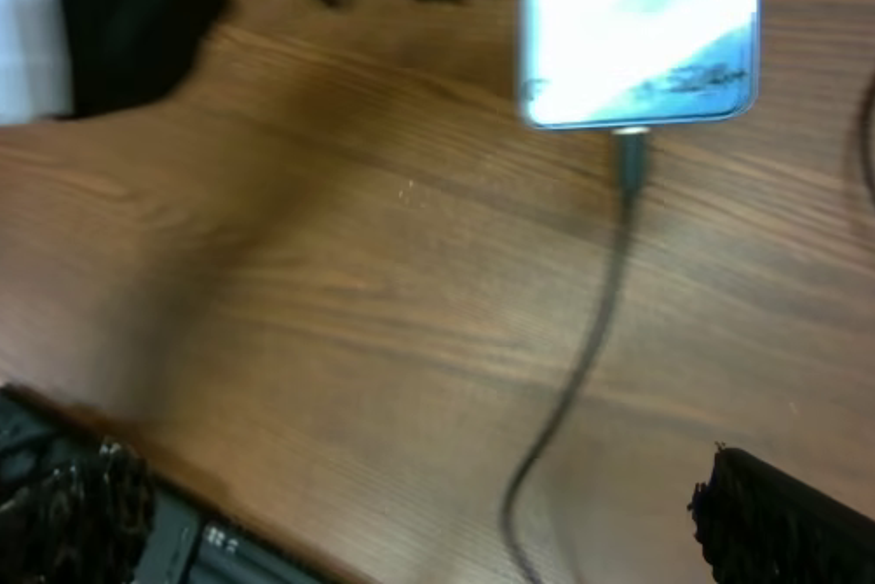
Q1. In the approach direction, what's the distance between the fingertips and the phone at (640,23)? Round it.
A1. Around 14 cm

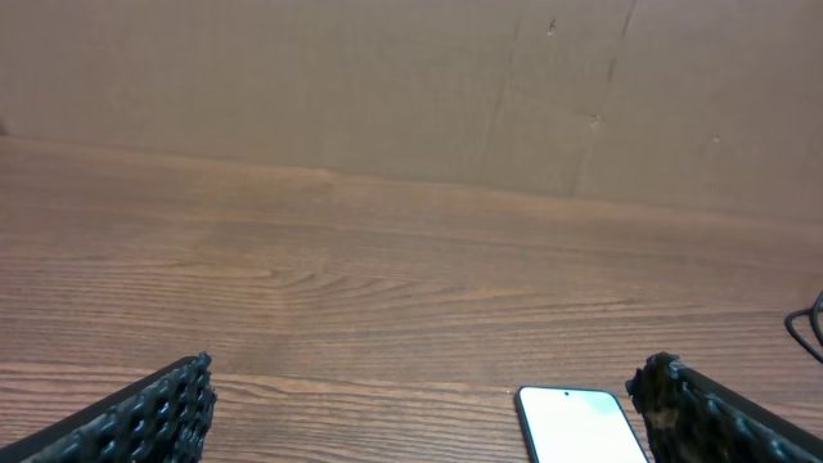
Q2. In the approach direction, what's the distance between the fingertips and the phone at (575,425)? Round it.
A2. Around 13 cm

